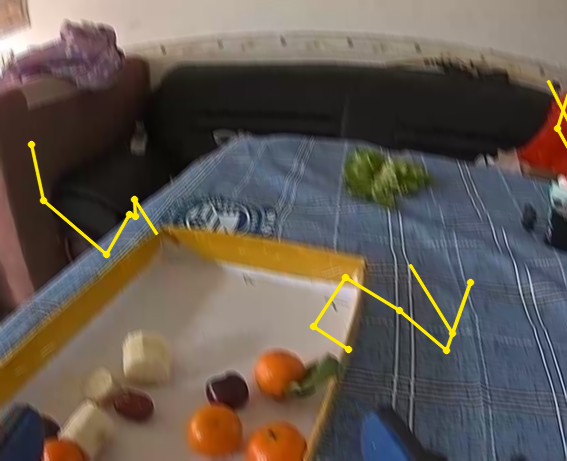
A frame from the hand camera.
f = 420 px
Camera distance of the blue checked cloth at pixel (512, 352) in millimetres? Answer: Approx. 342 millimeters.
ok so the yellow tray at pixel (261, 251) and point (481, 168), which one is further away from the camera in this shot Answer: Point (481, 168).
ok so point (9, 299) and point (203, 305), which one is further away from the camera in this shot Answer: Point (9, 299).
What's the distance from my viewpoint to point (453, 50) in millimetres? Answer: Approx. 1615 millimeters.
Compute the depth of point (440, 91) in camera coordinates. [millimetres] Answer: Approx. 1525 millimeters.
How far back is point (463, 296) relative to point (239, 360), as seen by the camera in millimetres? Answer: Approx. 87 millimeters.
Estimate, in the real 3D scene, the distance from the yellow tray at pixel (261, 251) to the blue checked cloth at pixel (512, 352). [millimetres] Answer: Approx. 274 millimeters.
